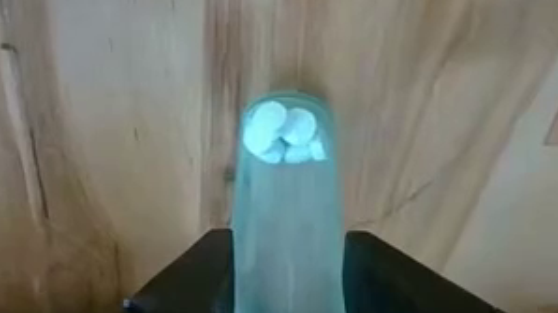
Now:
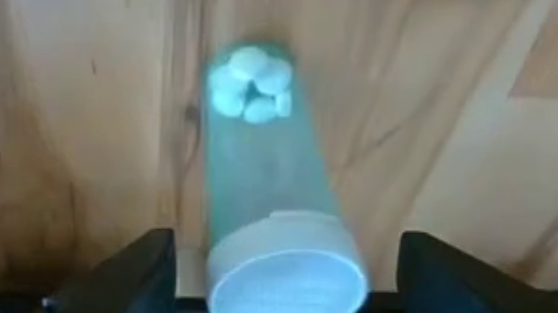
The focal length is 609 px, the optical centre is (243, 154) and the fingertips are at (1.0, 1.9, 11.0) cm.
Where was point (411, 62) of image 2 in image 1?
[443, 116]
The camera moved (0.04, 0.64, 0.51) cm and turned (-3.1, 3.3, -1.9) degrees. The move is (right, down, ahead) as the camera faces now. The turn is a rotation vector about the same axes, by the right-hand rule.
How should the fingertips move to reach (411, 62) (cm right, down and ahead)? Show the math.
Same point in image 1: (443, 116)
Lens distortion: small
Without the rotation = (443, 116) rotated by (3.1, -3.3, 1.9) degrees = (407, 90)
Disparity in y = 90 - 62 = 28 px
Pixels from centre = 90 - 154 = -64 px
Depth = (focal length * move down - pixels from centre * move ahead) / disparity = (609 * 0.64 - (-64) * 0.51) / 28 = (389.76 - (-32.64)) / 28 = 422.4 / 28 = 15.1 cm
Right of the camera = (x - centre x) * depth / focal length = (411 - 243) * 15.1 / 609 = 4.2 cm
Down from the camera = (y - centre y) * depth / focal length = (62 - 154) * 15.1 / 609 = -2.3 cm
Offset = (right, down, depth) - fingertips = (4.2, -2.3, 15.1) - (1.0, 1.9, 11.0) = (3.2, -4.2, 4.1) cm
If I closed now, would that point be between the fingertips? no
